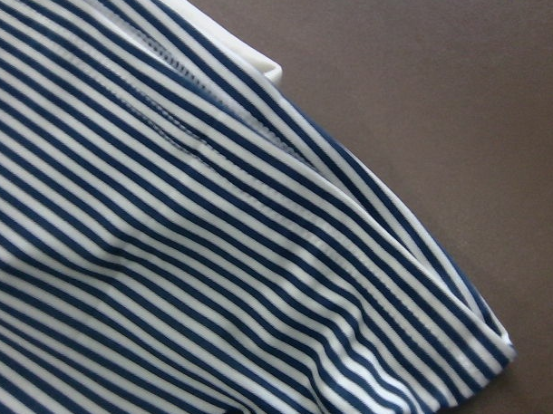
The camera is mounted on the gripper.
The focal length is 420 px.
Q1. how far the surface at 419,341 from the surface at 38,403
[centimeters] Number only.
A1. 13.4

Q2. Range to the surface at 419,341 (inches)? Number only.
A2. 5.7

